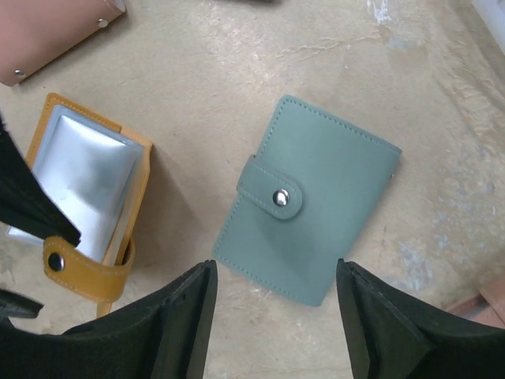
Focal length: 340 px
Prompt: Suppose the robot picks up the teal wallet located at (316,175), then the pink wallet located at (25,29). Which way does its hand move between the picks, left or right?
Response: Left

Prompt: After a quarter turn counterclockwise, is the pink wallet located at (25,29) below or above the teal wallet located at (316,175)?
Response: Below

